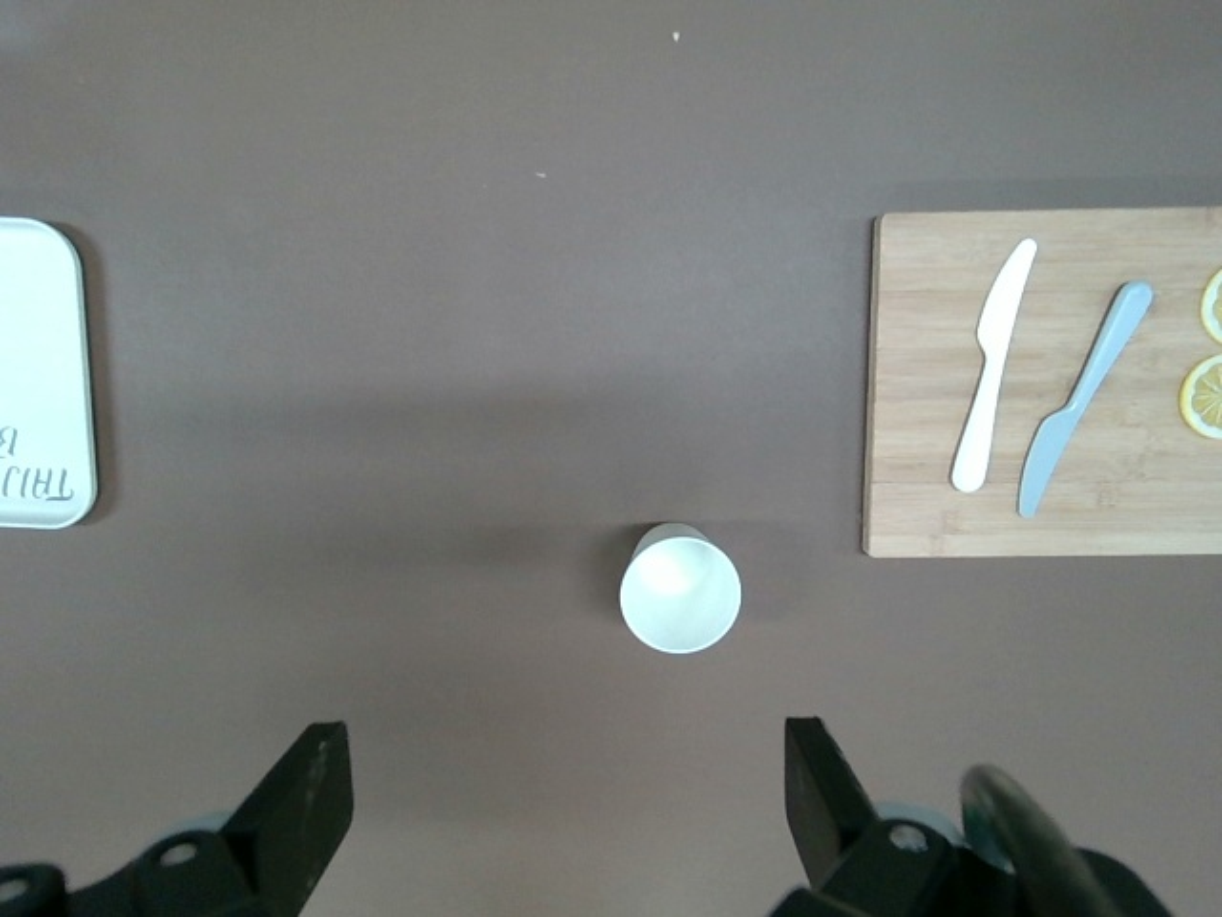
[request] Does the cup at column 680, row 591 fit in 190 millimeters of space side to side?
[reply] Yep.
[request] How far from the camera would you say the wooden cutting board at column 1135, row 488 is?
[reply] ~51.9 centimeters.
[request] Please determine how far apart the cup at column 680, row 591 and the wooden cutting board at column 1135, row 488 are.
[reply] ~33.0 centimeters.
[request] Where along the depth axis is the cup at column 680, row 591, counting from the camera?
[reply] ~52.9 centimeters.
